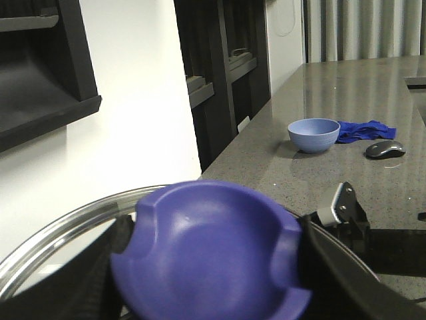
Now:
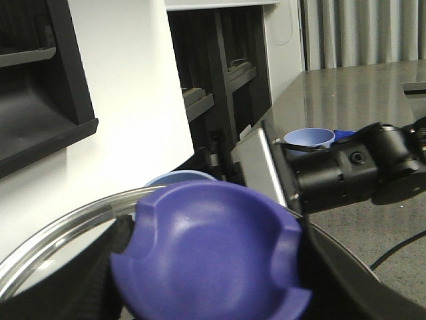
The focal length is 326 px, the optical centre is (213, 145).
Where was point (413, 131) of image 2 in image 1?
moved
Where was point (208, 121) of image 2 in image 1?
[207, 111]
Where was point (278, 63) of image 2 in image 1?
[279, 54]
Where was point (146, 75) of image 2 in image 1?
[149, 55]
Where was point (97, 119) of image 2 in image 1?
[100, 97]
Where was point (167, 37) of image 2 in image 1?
[172, 17]
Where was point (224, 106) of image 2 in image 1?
[224, 95]
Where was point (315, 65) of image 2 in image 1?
[316, 58]
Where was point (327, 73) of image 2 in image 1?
[328, 66]
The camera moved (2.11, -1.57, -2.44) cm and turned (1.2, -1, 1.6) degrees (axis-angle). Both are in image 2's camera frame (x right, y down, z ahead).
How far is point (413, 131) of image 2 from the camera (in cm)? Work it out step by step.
In image 1: it moved, so can't triangulate
Depth ≈ 29.5 cm
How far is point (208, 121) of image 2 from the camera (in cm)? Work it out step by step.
In image 1: (207, 111)
Lens distortion: small
Corrected for the turn = (207, 111) rotated by (-1.2, 1, -1.6) degrees = (212, 118)
Parallax in x = 212 - 208 = 4 px, too small to triangulate
Depth ≈ 174.2 cm
